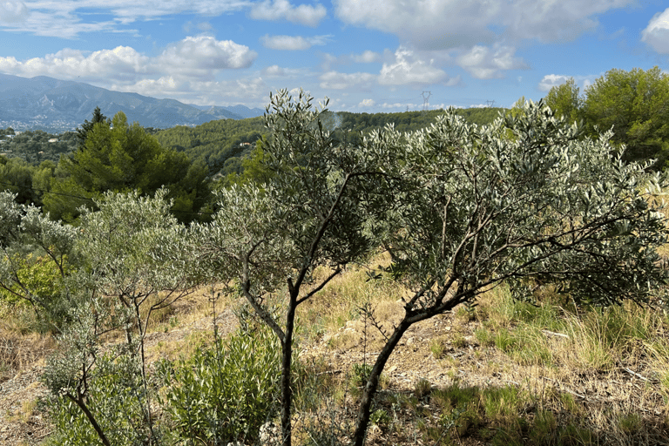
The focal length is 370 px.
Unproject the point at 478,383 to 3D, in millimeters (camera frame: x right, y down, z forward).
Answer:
(1973, 2199, 5012)

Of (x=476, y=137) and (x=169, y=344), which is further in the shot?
(x=169, y=344)

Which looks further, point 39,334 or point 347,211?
point 39,334

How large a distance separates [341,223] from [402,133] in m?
1.22

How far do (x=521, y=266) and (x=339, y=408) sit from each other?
11.0 feet

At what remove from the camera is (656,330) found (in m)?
5.11

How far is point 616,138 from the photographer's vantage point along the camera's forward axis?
32.3 metres

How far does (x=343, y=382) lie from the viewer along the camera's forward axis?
5.54 m

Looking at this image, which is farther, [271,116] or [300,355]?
[300,355]

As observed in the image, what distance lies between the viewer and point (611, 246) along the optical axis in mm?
2824

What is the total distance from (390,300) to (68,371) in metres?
6.29

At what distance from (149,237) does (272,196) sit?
7.64 metres

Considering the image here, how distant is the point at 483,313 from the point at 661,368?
2.67 m

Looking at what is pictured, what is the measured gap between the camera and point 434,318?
7203 millimetres

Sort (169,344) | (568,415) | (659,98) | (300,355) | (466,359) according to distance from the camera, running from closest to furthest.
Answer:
1. (568,415)
2. (466,359)
3. (300,355)
4. (169,344)
5. (659,98)

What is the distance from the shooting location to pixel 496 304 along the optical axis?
681 cm

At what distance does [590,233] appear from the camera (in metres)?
2.63

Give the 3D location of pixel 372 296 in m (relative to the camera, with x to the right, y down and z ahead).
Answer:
(0.95, 1.85, 9.23)

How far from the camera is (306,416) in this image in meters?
4.72

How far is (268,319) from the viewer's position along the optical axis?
3.76 m

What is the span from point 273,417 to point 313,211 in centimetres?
312

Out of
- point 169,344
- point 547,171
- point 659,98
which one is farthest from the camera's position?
point 659,98

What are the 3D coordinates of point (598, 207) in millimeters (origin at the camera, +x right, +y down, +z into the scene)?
(1744, -101, 2424)
